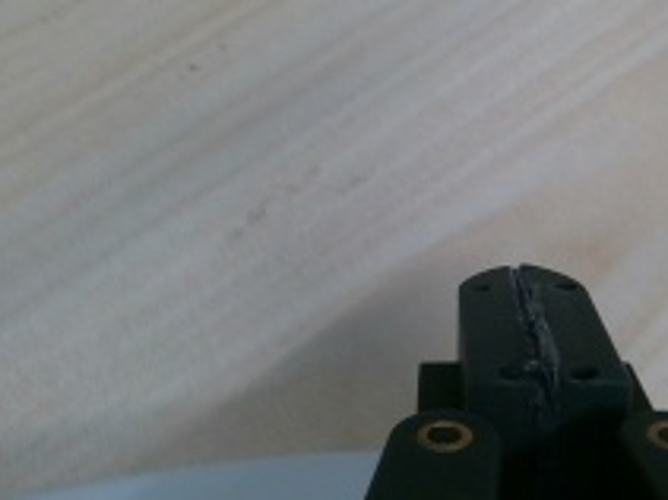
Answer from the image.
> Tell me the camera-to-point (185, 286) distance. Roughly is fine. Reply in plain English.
Measured from the camera, point (185, 286) is 13 centimetres away.
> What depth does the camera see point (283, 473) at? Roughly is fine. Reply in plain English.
The depth of point (283, 473) is 12 centimetres.
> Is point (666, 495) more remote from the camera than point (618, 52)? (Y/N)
N.
